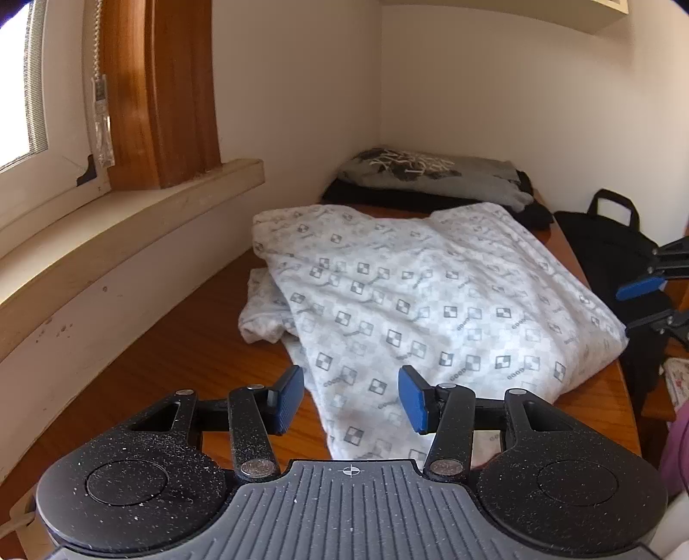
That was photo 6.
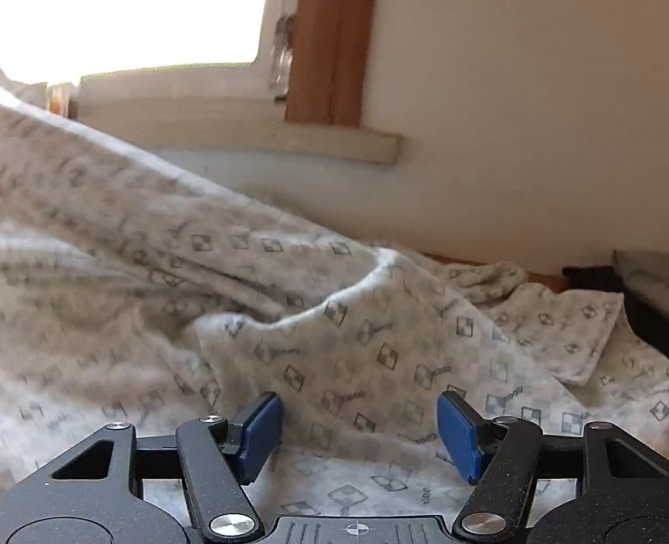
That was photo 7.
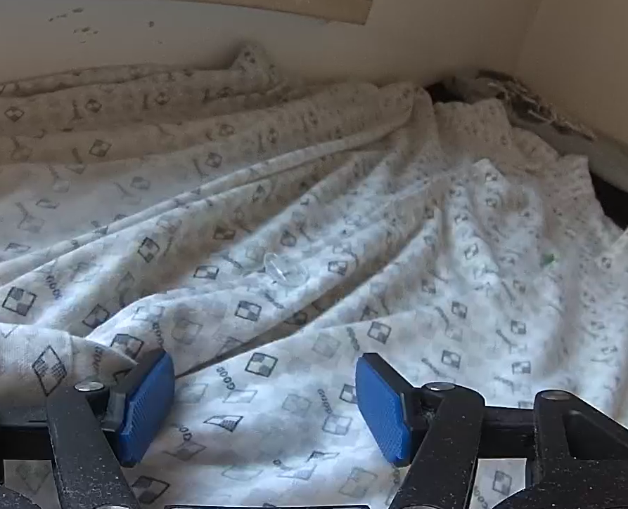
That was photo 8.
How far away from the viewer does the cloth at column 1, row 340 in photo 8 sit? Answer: Seen from the camera, the cloth at column 1, row 340 in photo 8 lies at a depth of 11.3 centimetres.
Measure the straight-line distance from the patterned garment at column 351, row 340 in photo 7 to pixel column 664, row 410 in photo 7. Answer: The actual distance between the patterned garment at column 351, row 340 in photo 7 and pixel column 664, row 410 in photo 7 is close to 13.5 centimetres.
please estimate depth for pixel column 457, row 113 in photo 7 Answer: The camera is separated from pixel column 457, row 113 in photo 7 by 34.7 centimetres.
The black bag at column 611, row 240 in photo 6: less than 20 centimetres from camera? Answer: No
